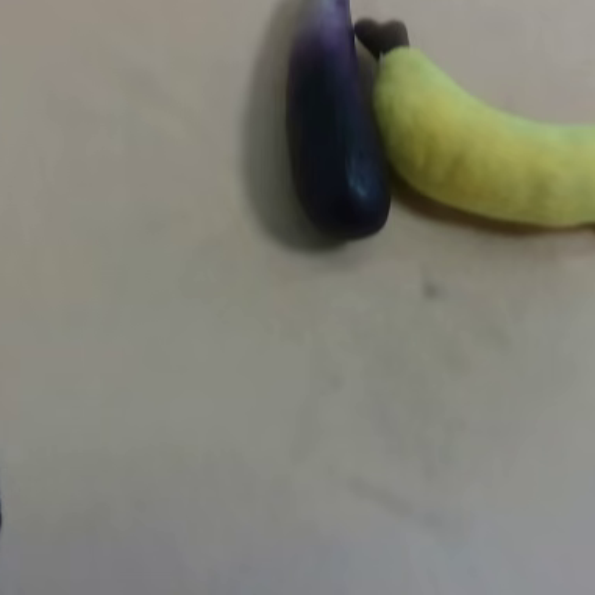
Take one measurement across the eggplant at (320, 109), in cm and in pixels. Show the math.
Physical span ≈ 3.9 cm
Edge pixels: (285, 117), (368, 99)
Apparent span = √((368 - 285)² + (117 - 99)²) = 85 px
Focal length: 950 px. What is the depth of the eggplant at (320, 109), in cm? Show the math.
Depth = focal length × physical span / apparent span = 950 × 3.9 / 85 = 43.6 cm
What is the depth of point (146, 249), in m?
0.43
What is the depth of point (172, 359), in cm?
40.8
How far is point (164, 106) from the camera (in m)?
0.47
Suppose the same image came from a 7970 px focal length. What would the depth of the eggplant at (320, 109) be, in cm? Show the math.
Depth = focal length × physical span / apparent span = 7970 × 3.9 / 85 = 365.7 cm
